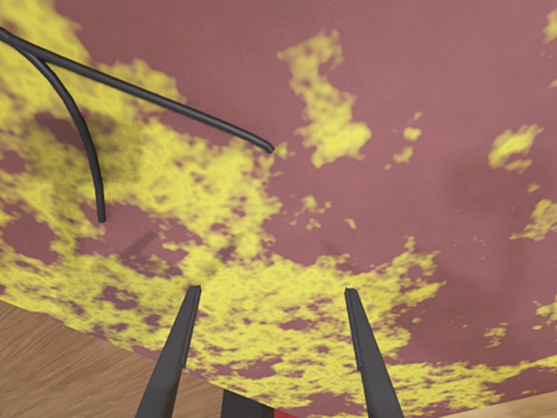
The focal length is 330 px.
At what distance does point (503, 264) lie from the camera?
11.74 inches

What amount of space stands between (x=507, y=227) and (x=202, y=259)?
0.848 feet

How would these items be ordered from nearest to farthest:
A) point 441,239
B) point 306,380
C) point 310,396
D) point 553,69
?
point 553,69 < point 441,239 < point 306,380 < point 310,396

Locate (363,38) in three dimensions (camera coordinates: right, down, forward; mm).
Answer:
(45, -90, 172)

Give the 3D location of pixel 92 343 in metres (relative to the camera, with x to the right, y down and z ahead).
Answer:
(-1.102, 0.797, 1.930)

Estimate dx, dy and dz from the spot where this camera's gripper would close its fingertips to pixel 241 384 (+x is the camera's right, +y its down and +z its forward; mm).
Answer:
(-52, 223, 339)

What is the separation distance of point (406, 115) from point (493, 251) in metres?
0.168

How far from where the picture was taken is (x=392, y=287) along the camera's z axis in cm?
32.1

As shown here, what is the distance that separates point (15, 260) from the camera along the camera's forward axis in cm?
28.9

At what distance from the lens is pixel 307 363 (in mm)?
432

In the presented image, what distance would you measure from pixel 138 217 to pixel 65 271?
10.9cm

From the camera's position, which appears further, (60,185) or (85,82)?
(60,185)

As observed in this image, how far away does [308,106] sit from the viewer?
0.197m

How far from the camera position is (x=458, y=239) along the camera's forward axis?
275 mm

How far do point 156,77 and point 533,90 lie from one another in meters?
0.219

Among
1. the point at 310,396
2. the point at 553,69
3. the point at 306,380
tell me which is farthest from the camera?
the point at 310,396

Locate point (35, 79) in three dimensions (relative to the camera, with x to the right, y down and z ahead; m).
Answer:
(-0.138, -0.074, 0.185)

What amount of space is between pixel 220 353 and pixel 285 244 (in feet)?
0.710

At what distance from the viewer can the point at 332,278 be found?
0.310 meters

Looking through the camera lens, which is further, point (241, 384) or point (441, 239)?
point (241, 384)

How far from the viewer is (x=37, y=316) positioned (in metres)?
1.729

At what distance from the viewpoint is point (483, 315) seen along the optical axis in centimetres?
35.7

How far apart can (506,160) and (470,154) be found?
28mm

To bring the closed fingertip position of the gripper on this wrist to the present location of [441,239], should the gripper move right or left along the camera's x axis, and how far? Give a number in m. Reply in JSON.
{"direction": "right", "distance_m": 0.141}

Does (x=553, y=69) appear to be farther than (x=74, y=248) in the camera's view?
No

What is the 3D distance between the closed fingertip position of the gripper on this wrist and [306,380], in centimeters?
39.5

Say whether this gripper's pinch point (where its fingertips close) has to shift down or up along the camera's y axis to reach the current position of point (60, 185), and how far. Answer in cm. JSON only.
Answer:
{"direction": "up", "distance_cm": 5.1}
